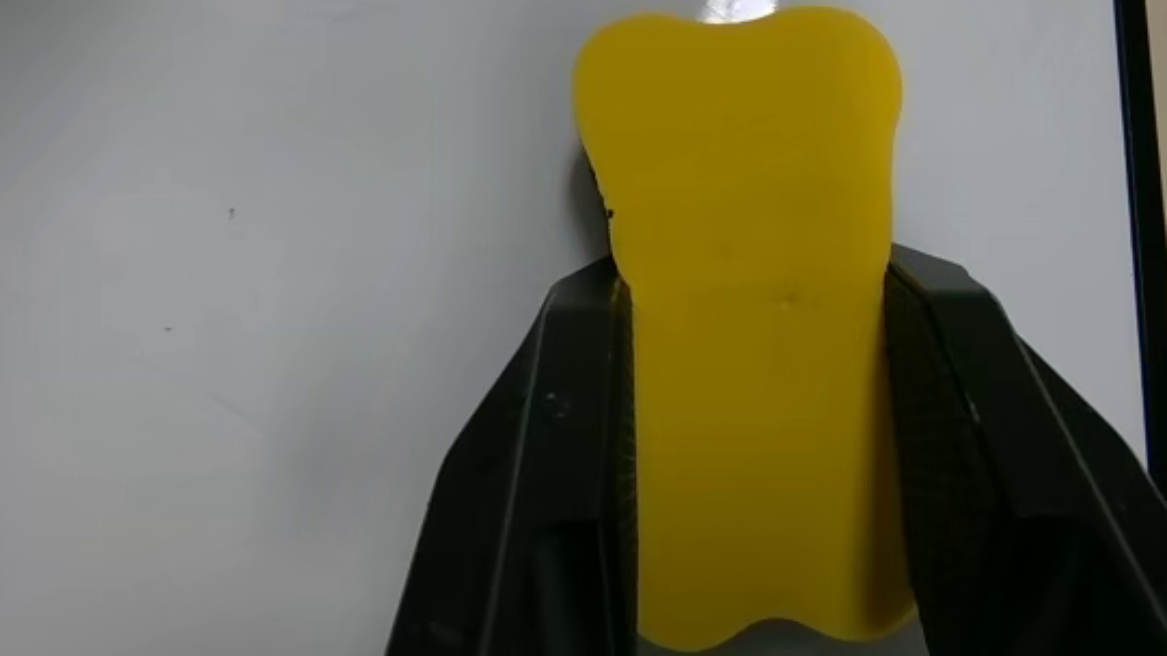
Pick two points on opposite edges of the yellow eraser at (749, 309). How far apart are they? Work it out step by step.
Actual size ~ 6.2 cm
Endpoints: (734, 21), (767, 618)
Apparent size = sqrt((767 - 734)**2 + (618 - 21)**2) = 598 px
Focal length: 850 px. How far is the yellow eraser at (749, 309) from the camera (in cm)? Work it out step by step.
Distance = focal length * actual size / apparent size = 850 * 6.2 / 598 = 8.8 cm
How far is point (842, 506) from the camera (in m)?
0.085
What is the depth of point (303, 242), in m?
0.104
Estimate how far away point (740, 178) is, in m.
0.090
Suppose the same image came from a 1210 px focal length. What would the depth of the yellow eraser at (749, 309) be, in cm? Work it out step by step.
Distance = focal length * actual size / apparent size = 1210 * 6.2 / 598 = 12.5 cm
